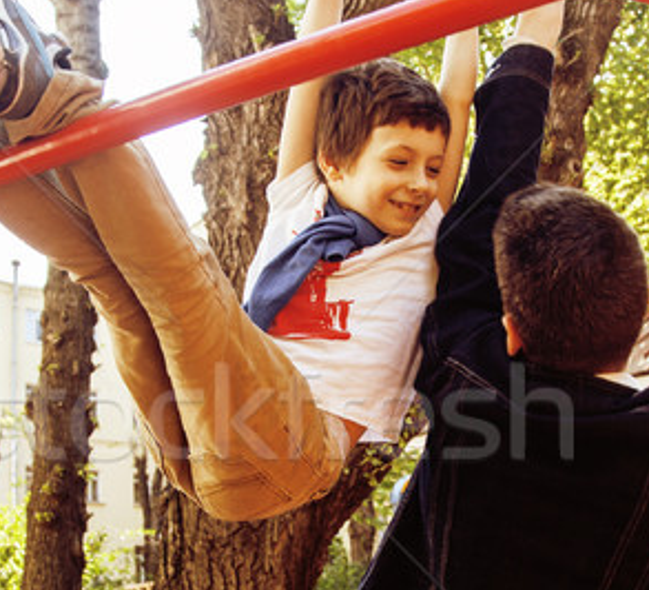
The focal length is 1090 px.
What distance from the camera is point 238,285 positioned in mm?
4943

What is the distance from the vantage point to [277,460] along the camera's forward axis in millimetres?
1813

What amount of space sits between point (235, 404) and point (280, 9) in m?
4.29

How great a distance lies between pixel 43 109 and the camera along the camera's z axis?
145 centimetres

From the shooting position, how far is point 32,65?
144 cm

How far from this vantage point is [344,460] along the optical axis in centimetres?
194

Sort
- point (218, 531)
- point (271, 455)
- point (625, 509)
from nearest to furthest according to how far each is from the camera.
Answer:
point (625, 509) < point (271, 455) < point (218, 531)

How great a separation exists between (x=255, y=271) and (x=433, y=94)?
48 centimetres

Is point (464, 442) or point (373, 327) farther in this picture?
point (373, 327)

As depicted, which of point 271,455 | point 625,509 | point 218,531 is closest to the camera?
point 625,509

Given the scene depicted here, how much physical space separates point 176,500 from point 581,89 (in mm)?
2839

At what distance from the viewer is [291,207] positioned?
222 centimetres

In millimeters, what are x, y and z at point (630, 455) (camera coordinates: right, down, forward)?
(416, 220, 1490)

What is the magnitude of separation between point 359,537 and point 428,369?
705 inches

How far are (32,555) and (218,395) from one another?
677cm

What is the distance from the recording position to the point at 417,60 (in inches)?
468

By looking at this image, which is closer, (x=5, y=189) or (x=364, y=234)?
(x=5, y=189)

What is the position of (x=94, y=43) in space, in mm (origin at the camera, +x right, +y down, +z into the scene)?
(-1893, -2046, 9097)

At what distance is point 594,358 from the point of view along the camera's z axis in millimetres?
1585

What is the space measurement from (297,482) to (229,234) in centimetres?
327

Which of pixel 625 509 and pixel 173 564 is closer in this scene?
pixel 625 509

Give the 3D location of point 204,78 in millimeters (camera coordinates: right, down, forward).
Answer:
(-161, -286, 1486)

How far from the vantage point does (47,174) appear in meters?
1.58
